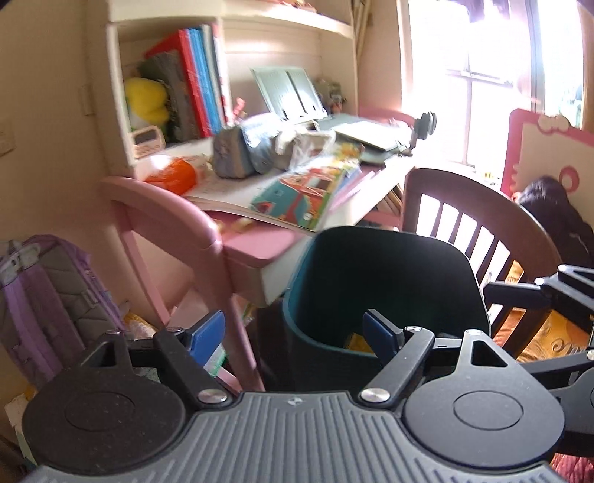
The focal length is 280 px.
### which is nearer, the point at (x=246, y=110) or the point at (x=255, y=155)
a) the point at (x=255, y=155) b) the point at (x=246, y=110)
a)

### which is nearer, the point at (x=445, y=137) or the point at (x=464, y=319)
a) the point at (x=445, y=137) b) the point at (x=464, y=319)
b)

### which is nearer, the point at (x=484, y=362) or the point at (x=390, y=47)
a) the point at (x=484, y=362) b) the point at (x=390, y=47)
a)

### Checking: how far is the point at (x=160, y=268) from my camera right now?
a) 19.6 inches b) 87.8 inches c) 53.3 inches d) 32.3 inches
d)

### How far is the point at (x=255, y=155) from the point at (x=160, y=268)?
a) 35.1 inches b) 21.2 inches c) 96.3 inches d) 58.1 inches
b)

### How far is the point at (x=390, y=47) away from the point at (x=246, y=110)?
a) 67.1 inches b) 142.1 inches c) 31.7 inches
c)

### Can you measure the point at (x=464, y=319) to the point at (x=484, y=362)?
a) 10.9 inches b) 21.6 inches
a)

